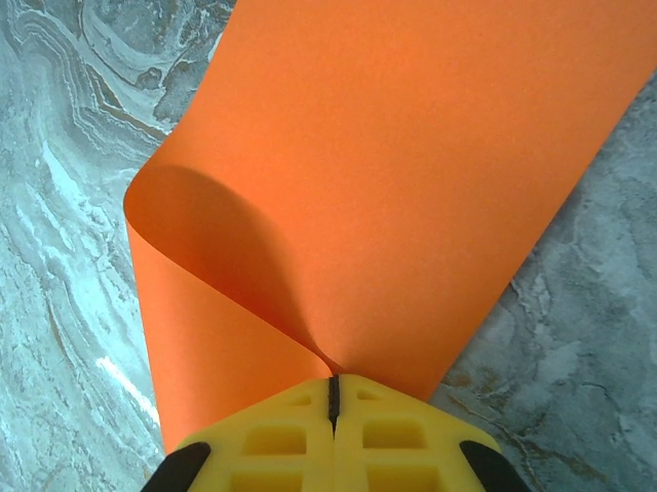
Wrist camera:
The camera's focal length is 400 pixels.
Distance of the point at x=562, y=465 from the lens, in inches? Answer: 3.1 inches
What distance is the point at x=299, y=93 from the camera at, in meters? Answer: 0.096 meters
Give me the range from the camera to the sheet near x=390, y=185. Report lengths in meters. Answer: 0.088 meters
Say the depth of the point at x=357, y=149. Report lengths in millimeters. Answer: 91 millimeters
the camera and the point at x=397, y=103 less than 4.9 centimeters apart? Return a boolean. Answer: false
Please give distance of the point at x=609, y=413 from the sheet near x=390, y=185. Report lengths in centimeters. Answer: 6.2 centimeters
